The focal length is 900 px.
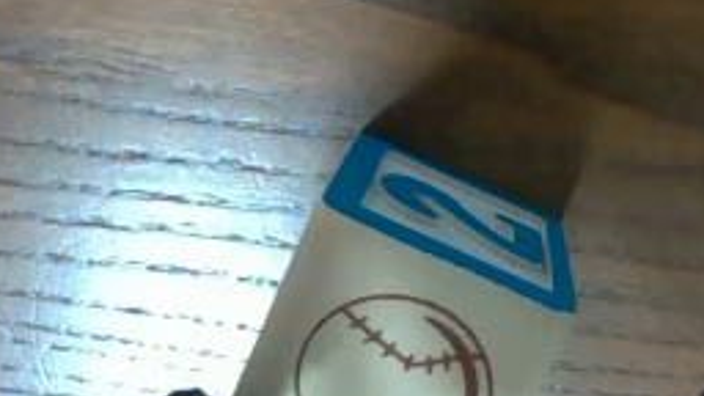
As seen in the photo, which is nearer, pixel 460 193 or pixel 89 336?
pixel 460 193

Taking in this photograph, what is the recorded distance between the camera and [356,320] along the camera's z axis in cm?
9.1

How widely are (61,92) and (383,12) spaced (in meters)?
0.04

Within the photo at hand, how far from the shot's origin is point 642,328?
120mm

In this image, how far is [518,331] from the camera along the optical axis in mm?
90

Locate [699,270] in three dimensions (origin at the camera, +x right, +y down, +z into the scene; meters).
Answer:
(0.047, 0.010, 0.116)

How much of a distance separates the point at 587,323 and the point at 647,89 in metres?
0.03

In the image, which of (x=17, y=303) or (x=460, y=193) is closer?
(x=460, y=193)

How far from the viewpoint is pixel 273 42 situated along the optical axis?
0.383 ft

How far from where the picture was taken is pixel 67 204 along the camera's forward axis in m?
0.13

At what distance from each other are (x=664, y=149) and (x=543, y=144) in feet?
0.05

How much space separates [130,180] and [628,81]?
0.223ft

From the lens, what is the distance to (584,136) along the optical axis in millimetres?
113

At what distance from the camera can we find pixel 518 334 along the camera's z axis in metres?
0.09

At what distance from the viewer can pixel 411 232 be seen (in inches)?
3.68

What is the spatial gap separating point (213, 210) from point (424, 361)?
0.149 ft

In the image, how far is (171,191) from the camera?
12.6 centimetres

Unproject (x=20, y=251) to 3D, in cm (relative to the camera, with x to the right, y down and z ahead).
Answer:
(-4.6, 0.7, 13.2)

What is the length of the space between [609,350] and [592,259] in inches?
0.53

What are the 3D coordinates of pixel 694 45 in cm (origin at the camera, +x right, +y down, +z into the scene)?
(4.3, -1.9, 10.8)
